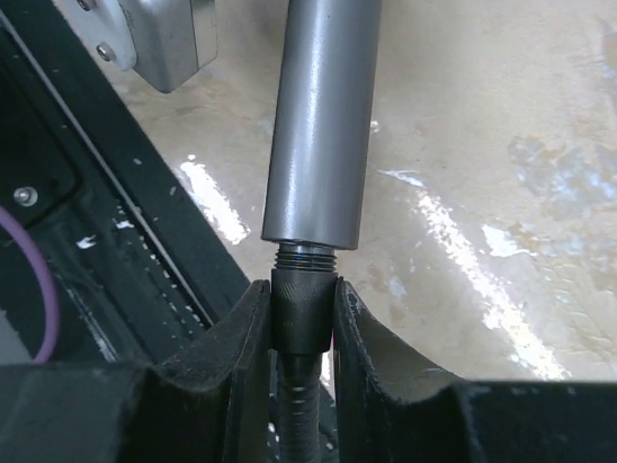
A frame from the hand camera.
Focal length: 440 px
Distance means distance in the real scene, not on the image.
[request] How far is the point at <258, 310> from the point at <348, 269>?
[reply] 17.0 centimeters
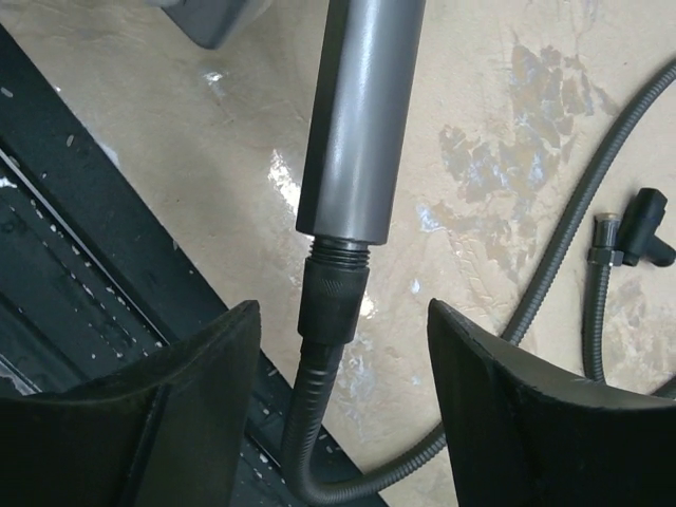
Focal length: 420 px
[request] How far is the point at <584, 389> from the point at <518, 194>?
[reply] 26.7 centimeters
